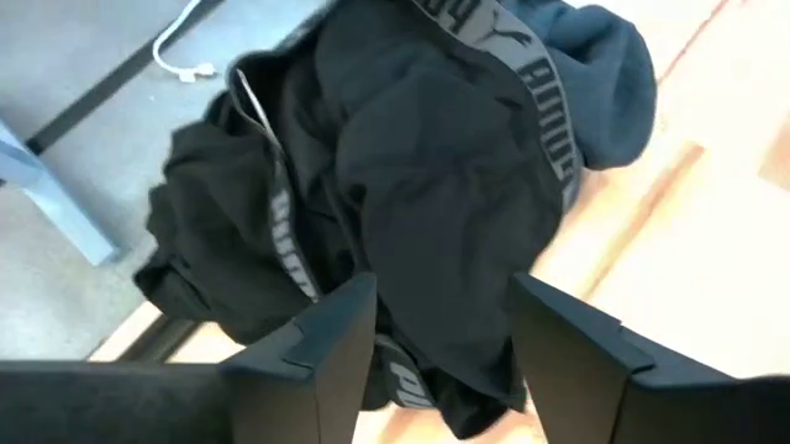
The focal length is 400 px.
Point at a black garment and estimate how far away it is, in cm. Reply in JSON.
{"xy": [401, 112], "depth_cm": 18.3}
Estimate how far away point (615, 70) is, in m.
0.23
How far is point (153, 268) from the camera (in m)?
0.28
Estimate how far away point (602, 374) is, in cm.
6.2
